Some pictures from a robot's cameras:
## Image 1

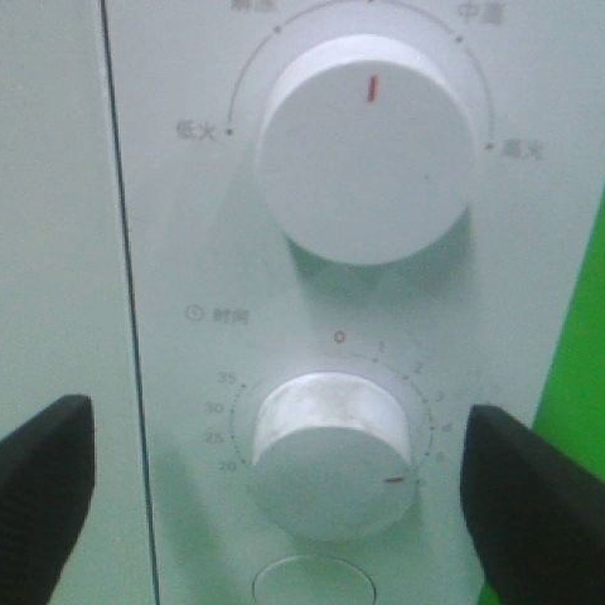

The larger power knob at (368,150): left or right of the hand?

right

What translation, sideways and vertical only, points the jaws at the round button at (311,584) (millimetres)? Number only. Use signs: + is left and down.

(-8, +71)

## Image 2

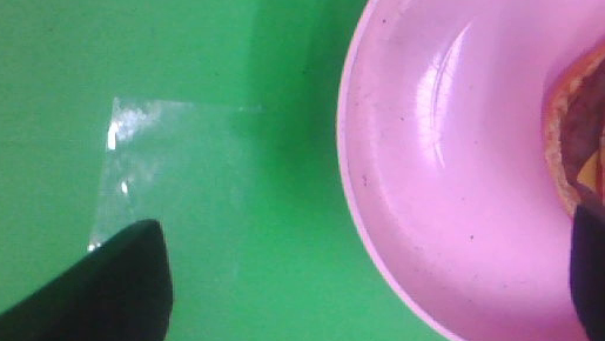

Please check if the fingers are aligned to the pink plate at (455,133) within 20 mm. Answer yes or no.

no

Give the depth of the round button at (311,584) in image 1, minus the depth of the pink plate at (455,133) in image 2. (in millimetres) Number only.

-67

